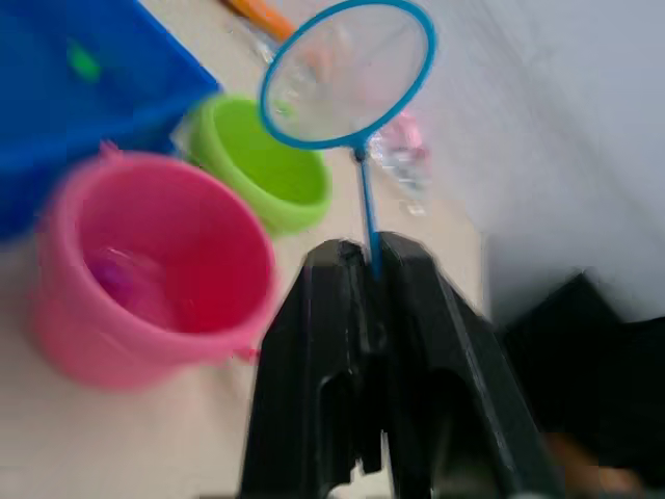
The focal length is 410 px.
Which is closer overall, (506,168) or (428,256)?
(428,256)

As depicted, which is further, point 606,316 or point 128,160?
point 606,316

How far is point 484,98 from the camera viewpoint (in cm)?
66.0

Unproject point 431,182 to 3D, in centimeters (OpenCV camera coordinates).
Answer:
(18.3, -11.8, 74.8)

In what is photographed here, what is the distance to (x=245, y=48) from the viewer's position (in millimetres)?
552

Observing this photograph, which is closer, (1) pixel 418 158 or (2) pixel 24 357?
(2) pixel 24 357

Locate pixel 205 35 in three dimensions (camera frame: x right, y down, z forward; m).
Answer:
(-0.160, -0.265, 0.506)

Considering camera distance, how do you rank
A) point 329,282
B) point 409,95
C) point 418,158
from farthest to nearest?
point 418,158, point 409,95, point 329,282

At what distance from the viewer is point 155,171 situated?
19.9 cm

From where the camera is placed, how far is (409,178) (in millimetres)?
638

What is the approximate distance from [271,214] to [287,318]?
0.648 feet

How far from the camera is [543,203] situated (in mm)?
733

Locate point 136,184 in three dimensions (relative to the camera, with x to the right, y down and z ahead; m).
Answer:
(-0.097, -0.031, 0.199)

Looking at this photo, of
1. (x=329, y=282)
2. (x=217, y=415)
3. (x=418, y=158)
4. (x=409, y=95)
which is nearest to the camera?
(x=329, y=282)

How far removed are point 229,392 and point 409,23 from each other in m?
0.225

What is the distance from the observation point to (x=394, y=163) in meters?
0.635

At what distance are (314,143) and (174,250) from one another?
0.397 ft

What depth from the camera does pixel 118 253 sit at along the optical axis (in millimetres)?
233

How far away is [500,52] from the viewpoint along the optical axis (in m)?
0.621

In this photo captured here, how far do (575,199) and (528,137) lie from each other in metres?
0.150

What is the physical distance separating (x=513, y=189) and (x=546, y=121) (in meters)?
0.128

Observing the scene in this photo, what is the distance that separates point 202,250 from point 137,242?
3.6 cm

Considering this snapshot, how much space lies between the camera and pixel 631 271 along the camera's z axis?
77.8cm
